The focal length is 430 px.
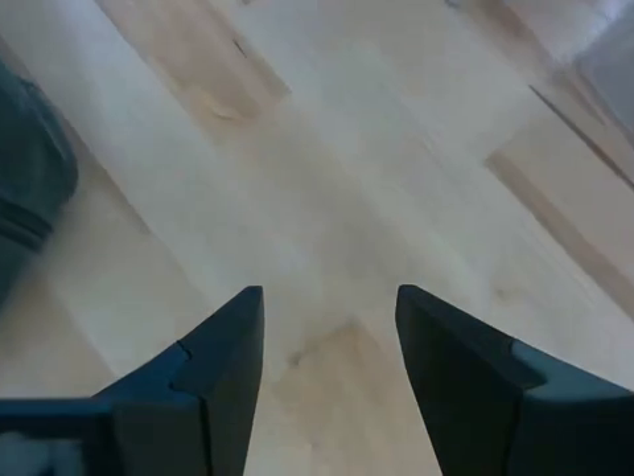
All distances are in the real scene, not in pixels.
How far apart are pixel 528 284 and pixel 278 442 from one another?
12.4 centimetres

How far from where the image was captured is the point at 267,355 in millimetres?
175

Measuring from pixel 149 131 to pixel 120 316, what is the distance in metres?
0.083

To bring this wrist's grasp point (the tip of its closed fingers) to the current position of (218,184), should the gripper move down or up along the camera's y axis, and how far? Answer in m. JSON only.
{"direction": "up", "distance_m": 0.042}

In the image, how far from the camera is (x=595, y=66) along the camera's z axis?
0.210 meters

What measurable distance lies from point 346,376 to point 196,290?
0.072 meters

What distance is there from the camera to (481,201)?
194 millimetres

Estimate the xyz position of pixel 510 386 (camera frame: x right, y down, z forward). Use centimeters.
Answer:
(2.8, 2.1, 6.3)

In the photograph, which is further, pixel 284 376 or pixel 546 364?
pixel 284 376

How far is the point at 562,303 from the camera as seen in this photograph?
18.7 cm

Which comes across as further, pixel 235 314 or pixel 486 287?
pixel 486 287

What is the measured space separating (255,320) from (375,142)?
13.2cm

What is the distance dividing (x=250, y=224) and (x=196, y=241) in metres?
0.024

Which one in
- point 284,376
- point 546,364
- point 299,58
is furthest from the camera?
point 299,58

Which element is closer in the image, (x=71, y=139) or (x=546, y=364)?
(x=546, y=364)

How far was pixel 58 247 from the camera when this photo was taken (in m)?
0.178

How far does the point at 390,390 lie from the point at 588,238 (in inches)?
4.36

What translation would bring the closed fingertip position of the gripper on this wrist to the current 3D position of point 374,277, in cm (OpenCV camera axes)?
(1.8, -0.2, 7.5)

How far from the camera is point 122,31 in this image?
0.200 meters

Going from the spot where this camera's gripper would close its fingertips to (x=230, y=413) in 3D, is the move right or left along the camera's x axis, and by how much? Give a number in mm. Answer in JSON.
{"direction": "left", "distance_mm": 20}

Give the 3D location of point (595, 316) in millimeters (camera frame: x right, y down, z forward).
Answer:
(118, 34, 187)

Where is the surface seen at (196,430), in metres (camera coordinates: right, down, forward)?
(-0.015, 0.024, 0.052)

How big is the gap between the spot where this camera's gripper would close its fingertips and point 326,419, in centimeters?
8.3

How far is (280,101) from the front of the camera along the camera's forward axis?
19.8cm

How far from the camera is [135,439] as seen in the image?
0.036 meters

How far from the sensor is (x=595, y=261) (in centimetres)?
19.2

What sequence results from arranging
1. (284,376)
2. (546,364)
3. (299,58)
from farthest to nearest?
(299,58)
(284,376)
(546,364)
